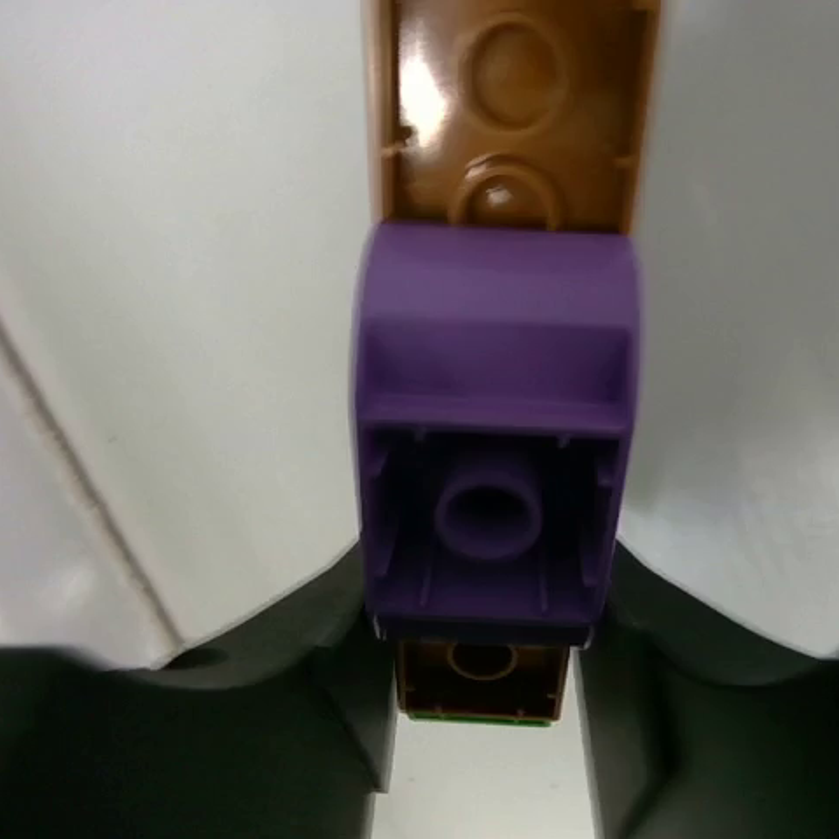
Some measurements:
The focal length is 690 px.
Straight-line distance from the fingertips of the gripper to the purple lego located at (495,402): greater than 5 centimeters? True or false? True.
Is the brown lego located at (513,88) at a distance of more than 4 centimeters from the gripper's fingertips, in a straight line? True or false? True.
